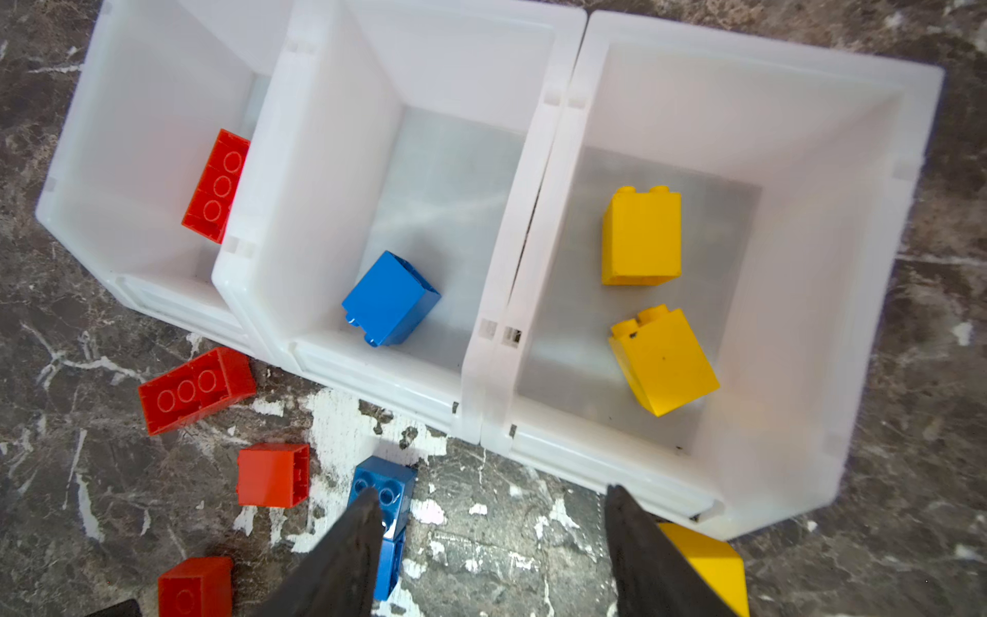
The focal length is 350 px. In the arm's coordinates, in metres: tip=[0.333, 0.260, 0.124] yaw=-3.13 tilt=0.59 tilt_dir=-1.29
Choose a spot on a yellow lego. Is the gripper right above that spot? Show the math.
Yellow lego: at (659, 354)
Where the gripper would land: (513, 440)
Error right in the picture ≈ 0.068 m
Error up in the picture ≈ 0.036 m
Picture right, in the arm's axes = (cos(yaw), sin(yaw)) = (cos(-3.13), sin(-3.13)) = (-1.000, -0.012)
Picture up, in the arm's axes = (-sin(yaw), cos(yaw)) = (0.012, -1.000)
Move = error right × picture right + error up × picture up = 0.068 × (-1.000, -0.012) + 0.036 × (0.012, -1.000) = (-0.068, -0.037) m
Target = tip + move = (0.333, 0.260) + (-0.068, -0.037) = (0.265, 0.223) m
Length of the move = √((-0.068)² + (-0.037)²) = 0.077 m
Lined up (within 0.02 m)? 0.077 ≥ 0.02, so no
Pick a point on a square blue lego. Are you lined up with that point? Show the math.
Square blue lego: at (392, 298)
Where the gripper would land: (513, 440)
Error right in the picture ≈ -0.066 m
Error up in the picture ≈ 0.064 m
Picture right, in the arm's axes = (cos(yaw), sin(yaw)) = (cos(-3.13), sin(-3.13)) = (-1.000, -0.012)
Picture up, in the arm's axes = (-sin(yaw), cos(yaw)) = (0.012, -1.000)
Move = error right × picture right + error up × picture up = -0.066 × (-1.000, -0.012) + 0.064 × (0.012, -1.000) = (0.067, -0.063) m
Target = tip + move = (0.333, 0.260) + (0.067, -0.063) = (0.400, 0.197) m
Length of the move = √(0.067² + (-0.063)²) = 0.092 m
Lined up (within 0.02 m)? 0.092 ≥ 0.02, so no
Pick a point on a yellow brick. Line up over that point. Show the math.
Yellow brick: at (714, 560)
Where the gripper would land: (513, 440)
Error right in the picture ≈ 0.089 m
Error up in the picture ≈ -0.050 m
Picture right, in the arm's axes = (cos(yaw), sin(yaw)) = (cos(-3.13), sin(-3.13)) = (-1.000, -0.012)
Picture up, in the arm's axes = (-sin(yaw), cos(yaw)) = (0.012, -1.000)
Move = error right × picture right + error up × picture up = 0.089 × (-1.000, -0.012) + (-0.050) × (0.012, -1.000) = (-0.090, 0.049) m
Target = tip + move = (0.333, 0.260) + (-0.090, 0.049) = (0.243, 0.309) m
Length of the move = √((-0.090)² + 0.049²) = 0.102 m
Lined up already (within 0.02 m)? 0.102 ≥ 0.02, so no
